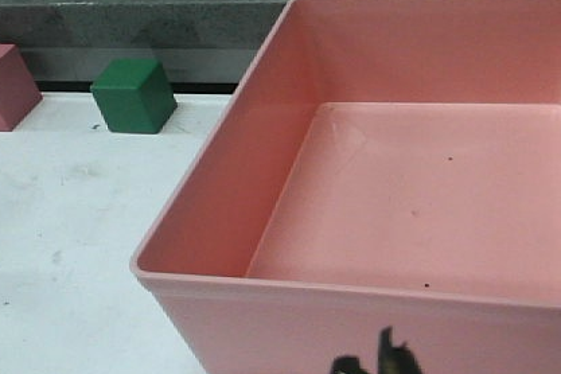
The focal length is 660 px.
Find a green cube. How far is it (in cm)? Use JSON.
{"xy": [132, 92], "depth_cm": 58.1}
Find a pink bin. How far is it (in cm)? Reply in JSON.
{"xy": [401, 171], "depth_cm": 52.7}
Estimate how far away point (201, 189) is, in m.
0.400
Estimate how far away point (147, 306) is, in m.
0.457
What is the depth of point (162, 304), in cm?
35.0
